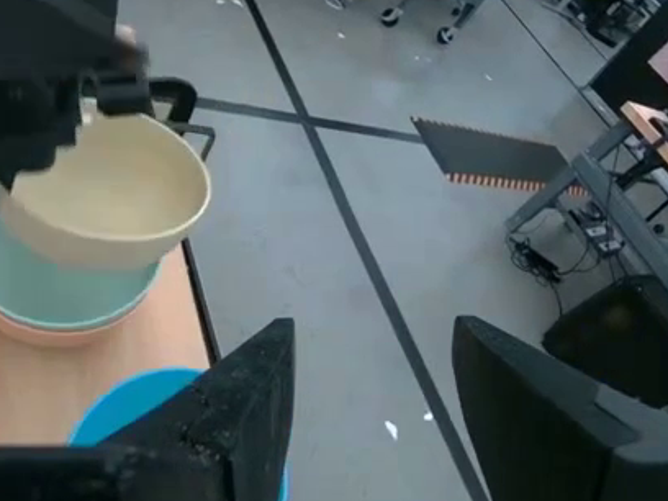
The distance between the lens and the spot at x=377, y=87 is 306 centimeters.
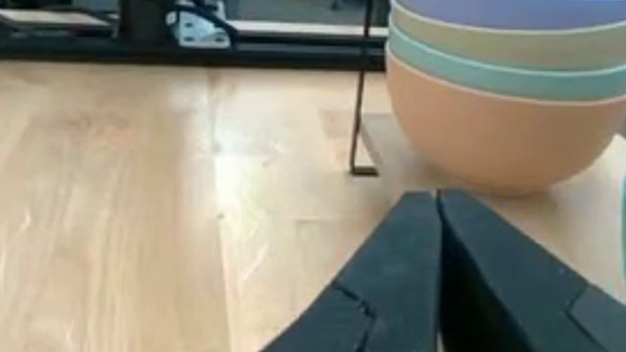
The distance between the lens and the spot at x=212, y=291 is 42 centimeters.
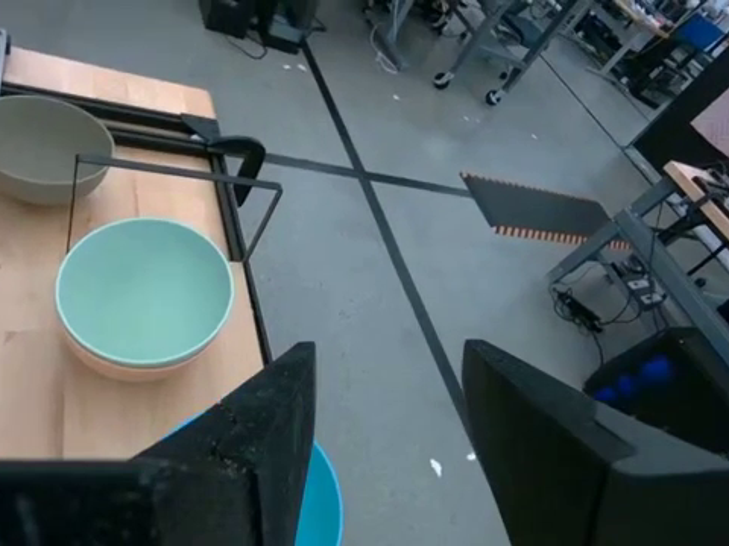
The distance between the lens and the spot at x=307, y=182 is 230 centimeters.
